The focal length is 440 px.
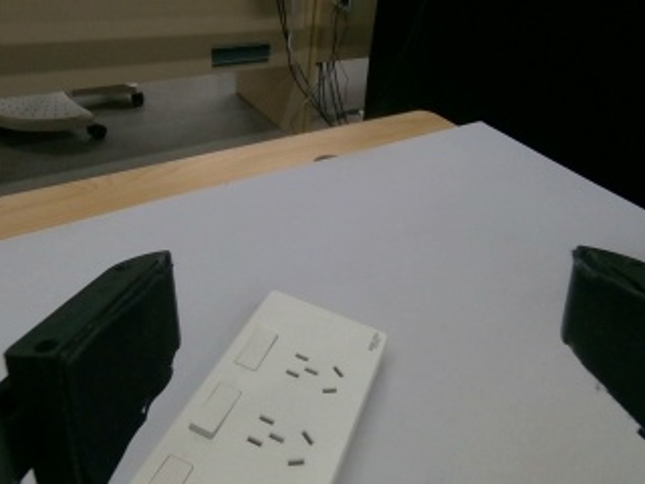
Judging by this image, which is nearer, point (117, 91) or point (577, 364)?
point (577, 364)

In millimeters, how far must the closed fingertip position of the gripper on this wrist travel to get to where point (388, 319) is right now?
220

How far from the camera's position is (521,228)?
1.425 feet

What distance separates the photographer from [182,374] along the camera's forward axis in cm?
27.2

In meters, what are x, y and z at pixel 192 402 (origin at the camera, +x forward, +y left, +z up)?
(0.232, 0.069, -0.085)

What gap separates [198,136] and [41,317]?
1.675 m

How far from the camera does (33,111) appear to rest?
1.637 meters

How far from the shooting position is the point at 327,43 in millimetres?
1706

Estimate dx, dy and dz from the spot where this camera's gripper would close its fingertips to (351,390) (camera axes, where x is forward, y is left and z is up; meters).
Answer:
(0.135, -0.006, -0.077)

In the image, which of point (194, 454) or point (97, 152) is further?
point (97, 152)

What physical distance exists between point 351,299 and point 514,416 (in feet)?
0.441

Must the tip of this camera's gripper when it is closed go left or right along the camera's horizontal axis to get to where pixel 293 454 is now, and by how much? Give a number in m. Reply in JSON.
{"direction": "left", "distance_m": 0.025}

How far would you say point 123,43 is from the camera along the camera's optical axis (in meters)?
1.316

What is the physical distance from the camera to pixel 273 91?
1.935m

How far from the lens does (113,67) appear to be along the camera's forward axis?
1.341 m

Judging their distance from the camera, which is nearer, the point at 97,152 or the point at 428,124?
the point at 428,124

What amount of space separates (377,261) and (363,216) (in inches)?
2.50

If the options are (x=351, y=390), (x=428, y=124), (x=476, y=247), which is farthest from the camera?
(x=428, y=124)

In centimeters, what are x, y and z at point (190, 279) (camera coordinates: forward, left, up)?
(33.4, 10.1, -2.8)

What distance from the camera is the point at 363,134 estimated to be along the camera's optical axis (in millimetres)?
608

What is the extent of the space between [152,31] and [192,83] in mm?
982

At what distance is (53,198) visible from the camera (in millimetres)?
424

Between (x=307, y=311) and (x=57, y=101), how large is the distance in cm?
184.2

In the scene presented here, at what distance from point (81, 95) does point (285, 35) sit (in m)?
1.031

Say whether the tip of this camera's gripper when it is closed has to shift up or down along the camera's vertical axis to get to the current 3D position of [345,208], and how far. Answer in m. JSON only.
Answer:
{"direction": "up", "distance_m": 0.040}

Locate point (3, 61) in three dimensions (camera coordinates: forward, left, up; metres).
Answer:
(1.176, 0.862, 0.487)

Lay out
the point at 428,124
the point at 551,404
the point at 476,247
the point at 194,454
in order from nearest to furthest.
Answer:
the point at 194,454 → the point at 551,404 → the point at 476,247 → the point at 428,124
